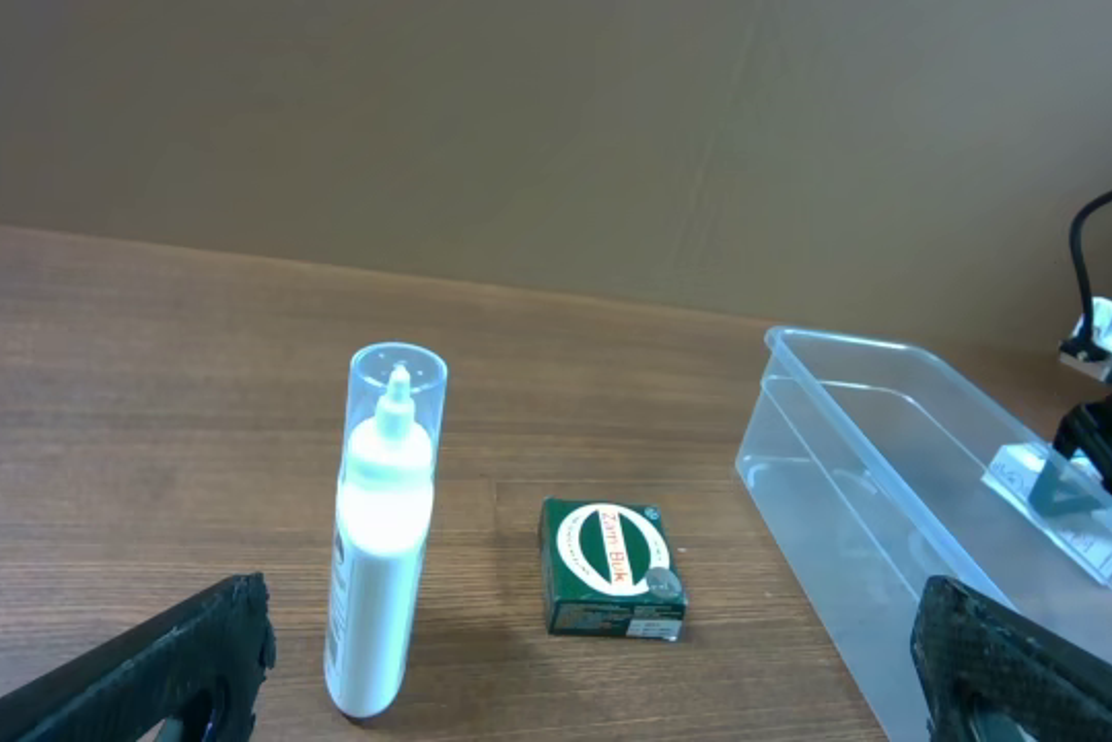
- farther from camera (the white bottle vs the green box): the green box
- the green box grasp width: 0.063 m
